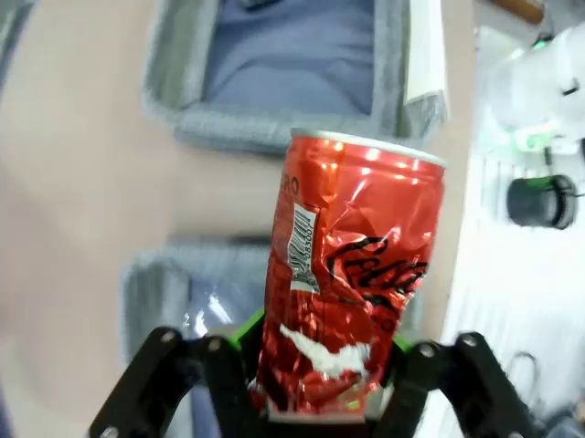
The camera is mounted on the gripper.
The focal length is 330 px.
1. depth of the spot at (190, 323)
(Unit: centimetres) Just the number.
25.9
2. Report the depth difference of the spot at (70, 86) with respect to the spot at (384, 252). (Unit: centimetres) Just the number.
17.7
3. camera to the spot at (284, 225) distance pls
(Unit: centimetres) Just the number.
10.0
4. What's the z-distance of the spot at (84, 177) from the camera? (Unit: centimetres) Just the number.
26.8
5. The spot at (89, 348) — depth? (Unit: centimetres) Just the number.
25.9
